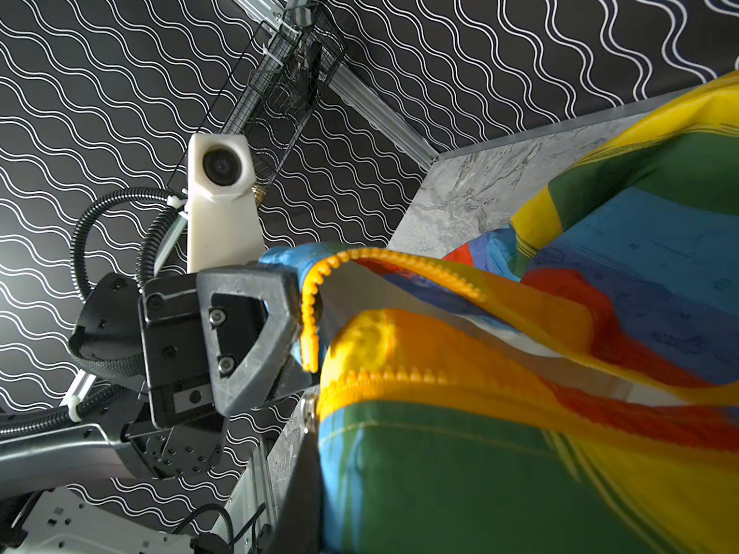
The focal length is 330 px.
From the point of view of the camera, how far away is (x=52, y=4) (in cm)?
44.8

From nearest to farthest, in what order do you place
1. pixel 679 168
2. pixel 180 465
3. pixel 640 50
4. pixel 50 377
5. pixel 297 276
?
pixel 297 276 → pixel 180 465 → pixel 679 168 → pixel 640 50 → pixel 50 377

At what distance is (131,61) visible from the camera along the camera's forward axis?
0.510 m

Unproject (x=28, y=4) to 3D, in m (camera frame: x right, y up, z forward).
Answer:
(-0.546, 0.411, 0.434)

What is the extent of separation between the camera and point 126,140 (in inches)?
20.70

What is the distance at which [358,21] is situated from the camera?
0.538 m

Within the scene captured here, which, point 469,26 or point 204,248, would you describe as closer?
point 204,248

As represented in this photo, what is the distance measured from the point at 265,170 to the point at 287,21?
248 mm

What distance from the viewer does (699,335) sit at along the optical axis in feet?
0.769

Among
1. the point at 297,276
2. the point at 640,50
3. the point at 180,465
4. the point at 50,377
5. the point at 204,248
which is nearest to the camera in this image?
the point at 297,276

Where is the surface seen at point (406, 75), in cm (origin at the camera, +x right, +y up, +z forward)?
(6.4, 34.8, 59.9)

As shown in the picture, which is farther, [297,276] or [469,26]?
[469,26]

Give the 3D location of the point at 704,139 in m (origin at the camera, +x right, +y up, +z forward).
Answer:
(0.226, 0.089, 0.254)

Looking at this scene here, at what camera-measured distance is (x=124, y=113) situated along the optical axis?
1.698ft

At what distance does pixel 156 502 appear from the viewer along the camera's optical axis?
65.7 cm

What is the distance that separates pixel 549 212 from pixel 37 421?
47.5 centimetres

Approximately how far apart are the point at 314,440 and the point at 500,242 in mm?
365

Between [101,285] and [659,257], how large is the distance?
39.8cm

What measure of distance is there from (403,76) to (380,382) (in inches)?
25.53

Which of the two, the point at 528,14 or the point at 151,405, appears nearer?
the point at 151,405

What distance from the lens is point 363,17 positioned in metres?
0.525

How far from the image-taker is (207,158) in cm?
16.7

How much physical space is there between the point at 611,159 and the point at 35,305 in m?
0.825
